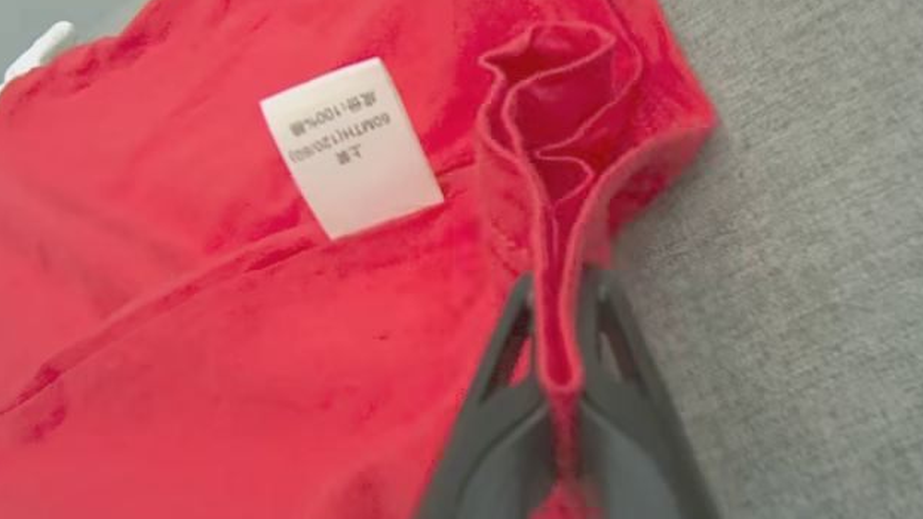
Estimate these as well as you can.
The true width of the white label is 1 inch.
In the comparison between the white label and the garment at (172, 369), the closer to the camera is the white label.
